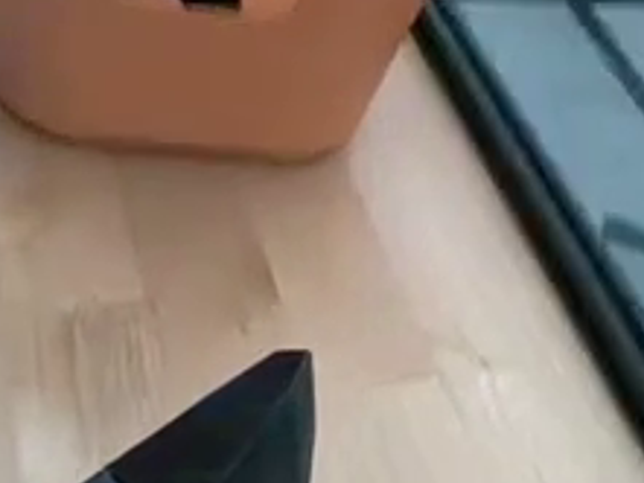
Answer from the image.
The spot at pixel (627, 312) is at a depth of 13.8 in.
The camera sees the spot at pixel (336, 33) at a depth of 13.2 in.
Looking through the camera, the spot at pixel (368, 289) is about 14.1 in away.
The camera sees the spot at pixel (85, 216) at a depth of 14.1 in.
